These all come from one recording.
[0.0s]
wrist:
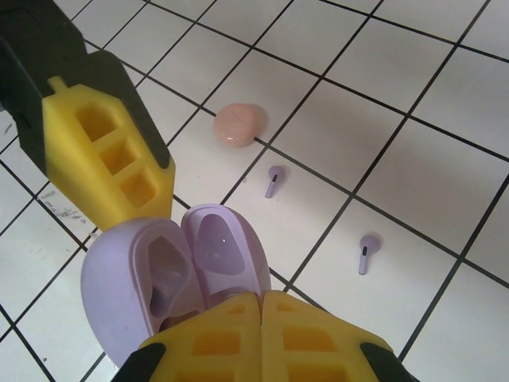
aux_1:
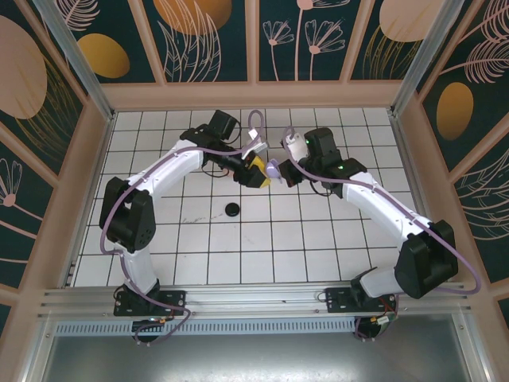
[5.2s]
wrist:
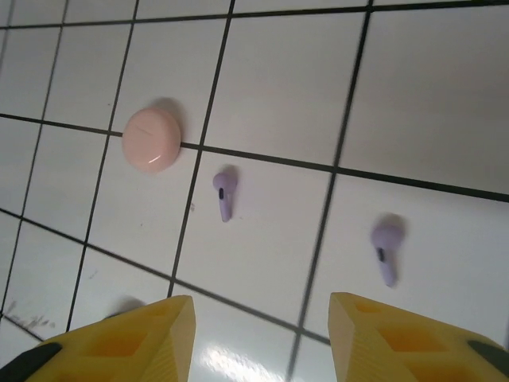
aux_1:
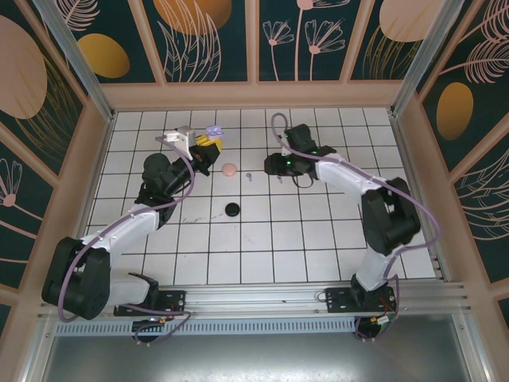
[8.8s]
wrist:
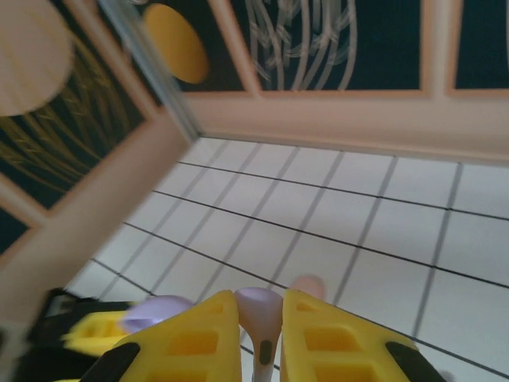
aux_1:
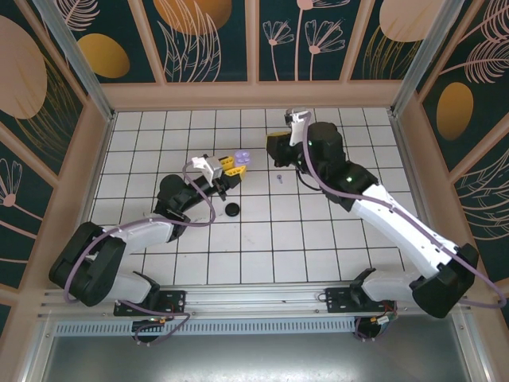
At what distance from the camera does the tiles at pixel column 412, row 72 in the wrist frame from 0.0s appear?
32.4 centimeters.
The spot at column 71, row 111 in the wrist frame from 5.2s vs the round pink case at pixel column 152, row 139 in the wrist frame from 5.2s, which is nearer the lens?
The round pink case at pixel column 152, row 139 in the wrist frame from 5.2s sits closer.
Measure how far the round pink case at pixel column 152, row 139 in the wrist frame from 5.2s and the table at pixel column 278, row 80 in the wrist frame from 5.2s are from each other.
I get 10.0 centimeters.
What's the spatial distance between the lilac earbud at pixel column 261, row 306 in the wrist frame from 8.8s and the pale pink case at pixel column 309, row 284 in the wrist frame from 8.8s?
It's about 37.3 centimeters.
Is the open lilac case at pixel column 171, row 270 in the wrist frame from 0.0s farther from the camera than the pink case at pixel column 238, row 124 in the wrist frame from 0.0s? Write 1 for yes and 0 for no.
0
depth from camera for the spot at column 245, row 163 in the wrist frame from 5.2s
The depth is 21.6 centimeters.
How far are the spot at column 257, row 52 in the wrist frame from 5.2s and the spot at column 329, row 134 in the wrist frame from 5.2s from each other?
Straight line: 8.1 centimeters.
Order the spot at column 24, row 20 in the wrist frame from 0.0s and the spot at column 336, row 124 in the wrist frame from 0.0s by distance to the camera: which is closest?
The spot at column 24, row 20 in the wrist frame from 0.0s is in front.
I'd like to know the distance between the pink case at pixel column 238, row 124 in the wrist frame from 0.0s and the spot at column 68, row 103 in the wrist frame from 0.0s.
Roughly 24.6 centimeters in a straight line.
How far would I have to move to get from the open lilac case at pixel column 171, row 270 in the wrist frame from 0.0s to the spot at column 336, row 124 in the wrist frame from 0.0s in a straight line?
The distance is about 27.4 centimeters.
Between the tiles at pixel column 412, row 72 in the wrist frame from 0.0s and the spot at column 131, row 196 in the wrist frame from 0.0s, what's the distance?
Just about 32.9 centimeters.
